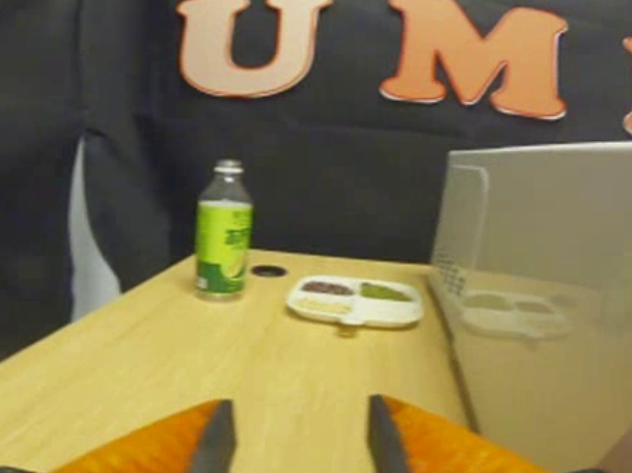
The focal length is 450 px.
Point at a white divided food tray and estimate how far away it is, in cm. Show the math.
Location: (334, 304)
Edge pixels: (289, 294), (424, 310)
Span in the image = √((424 - 289)² + (310 - 294)²) = 136 px
Actual span ≈ 18.6 cm
Distance = focal length × actual span / span in the image = 450 × 18.6 / 136 = 61.5 cm
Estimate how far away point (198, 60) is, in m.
0.899
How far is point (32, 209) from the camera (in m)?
0.858
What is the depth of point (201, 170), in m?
0.960
